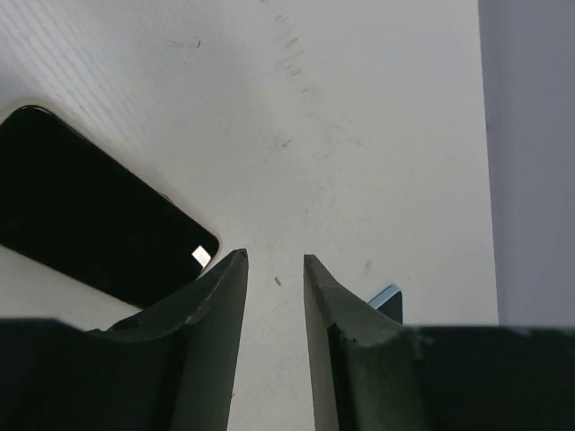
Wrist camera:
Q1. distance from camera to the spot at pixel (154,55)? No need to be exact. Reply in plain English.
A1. Along the camera's viewing axis, the spot at pixel (154,55) is 21 cm out.

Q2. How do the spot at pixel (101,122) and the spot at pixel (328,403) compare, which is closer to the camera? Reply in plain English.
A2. Of the spot at pixel (101,122) and the spot at pixel (328,403), nearest the camera position is the spot at pixel (328,403).

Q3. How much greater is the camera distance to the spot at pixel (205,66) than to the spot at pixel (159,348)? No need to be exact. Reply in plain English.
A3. Subtracting the depth of the spot at pixel (159,348) from that of the spot at pixel (205,66) gives 17 cm.

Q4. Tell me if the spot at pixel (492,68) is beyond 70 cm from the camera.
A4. No

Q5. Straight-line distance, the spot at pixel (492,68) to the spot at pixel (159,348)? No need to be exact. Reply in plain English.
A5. The distance separating the spot at pixel (492,68) and the spot at pixel (159,348) is roughly 52 cm.

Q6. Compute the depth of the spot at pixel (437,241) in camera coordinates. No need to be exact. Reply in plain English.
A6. The spot at pixel (437,241) appears at a camera distance of 49 cm.

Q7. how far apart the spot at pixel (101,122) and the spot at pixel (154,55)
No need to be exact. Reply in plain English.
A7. The distance from the spot at pixel (101,122) to the spot at pixel (154,55) is 5 cm.

